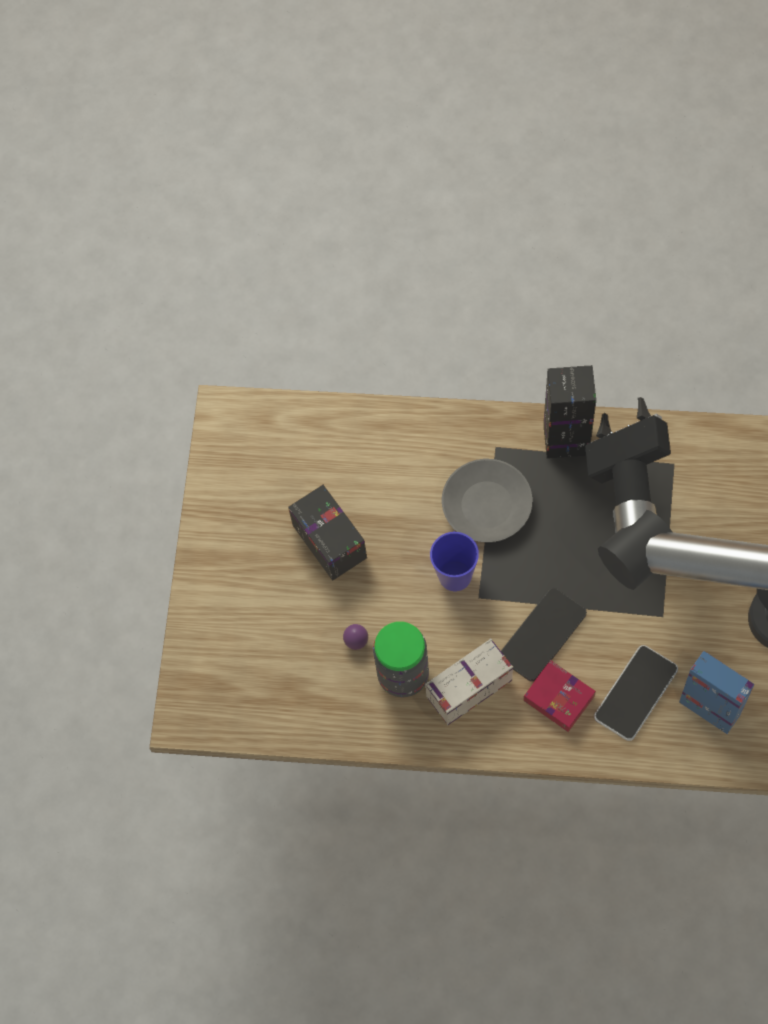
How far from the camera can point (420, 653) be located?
2905mm

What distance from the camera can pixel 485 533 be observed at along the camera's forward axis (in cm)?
312.7

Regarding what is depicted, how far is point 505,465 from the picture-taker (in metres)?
3.161

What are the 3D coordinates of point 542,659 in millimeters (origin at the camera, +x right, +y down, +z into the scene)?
(262, 244, 3039)

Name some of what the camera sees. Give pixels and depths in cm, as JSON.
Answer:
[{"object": "cup", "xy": [454, 560], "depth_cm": 311.6}, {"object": "phone", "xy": [636, 693], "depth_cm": 301.0}]

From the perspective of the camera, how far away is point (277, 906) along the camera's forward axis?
3752 mm

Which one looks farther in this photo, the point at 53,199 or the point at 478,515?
the point at 53,199

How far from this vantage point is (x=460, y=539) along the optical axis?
10.001 feet

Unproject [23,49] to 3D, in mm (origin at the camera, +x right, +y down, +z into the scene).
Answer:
(-904, -1160, 4606)

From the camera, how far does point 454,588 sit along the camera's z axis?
121.33 inches

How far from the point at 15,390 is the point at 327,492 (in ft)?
4.581

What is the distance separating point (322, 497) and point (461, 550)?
25.0cm

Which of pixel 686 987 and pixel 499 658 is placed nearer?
pixel 499 658

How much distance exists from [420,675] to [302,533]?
335 mm

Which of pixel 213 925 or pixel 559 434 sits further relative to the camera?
pixel 213 925

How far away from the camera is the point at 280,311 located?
168.64 inches

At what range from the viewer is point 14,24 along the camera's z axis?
4637 millimetres

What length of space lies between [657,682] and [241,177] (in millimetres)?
1952
